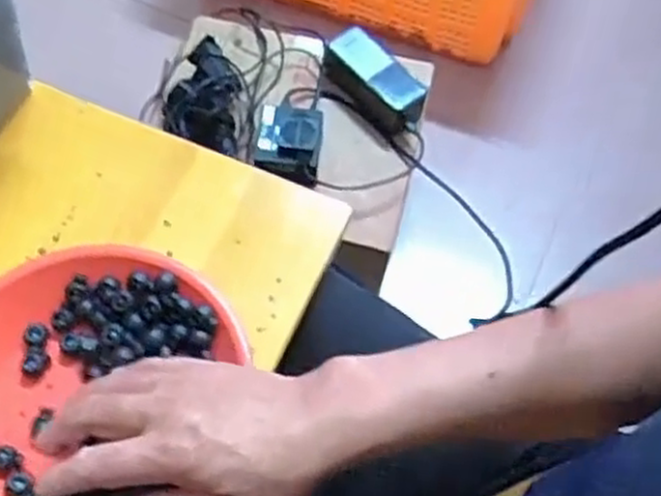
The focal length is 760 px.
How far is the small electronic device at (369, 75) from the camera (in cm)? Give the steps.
Opposite edges: (332, 39), (417, 123)
Physical size ≈ 14.1 cm
Apparent size = √((417 − 332)² + (123 − 39)²) = 120 px
Depth = focal length × physical size / apparent size = 760 × 14.1 / 120 = 89.3 cm
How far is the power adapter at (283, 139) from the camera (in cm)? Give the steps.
Opposite edges: (313, 106), (302, 185)
Physical size ≈ 9.0 cm
Apparent size = √((313 − 302)² + (185 − 106)²) = 80 px
Depth = focal length × physical size / apparent size = 760 × 9.0 / 80 = 85.5 cm
